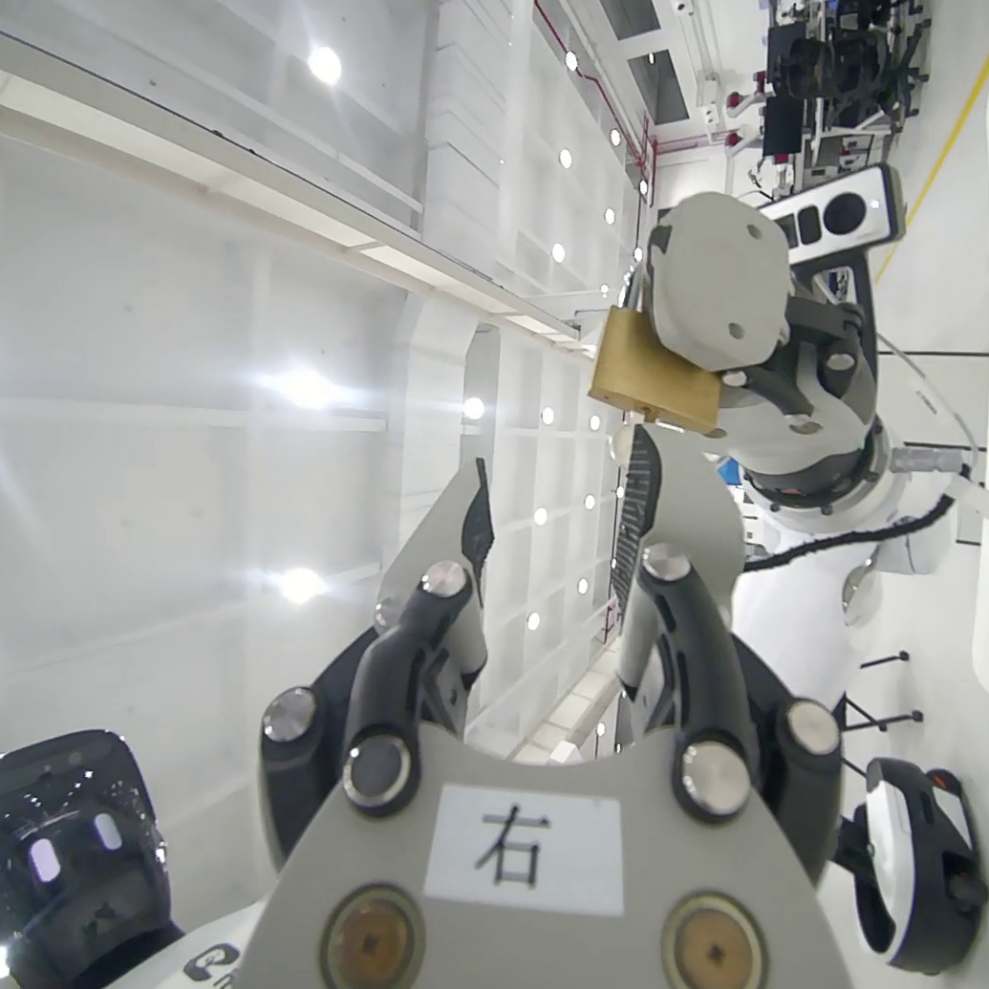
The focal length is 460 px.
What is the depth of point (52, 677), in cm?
241.4
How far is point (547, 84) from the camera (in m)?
5.014
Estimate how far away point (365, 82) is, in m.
3.376
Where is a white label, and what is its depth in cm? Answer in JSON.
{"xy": [501, 847], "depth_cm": 5.1}
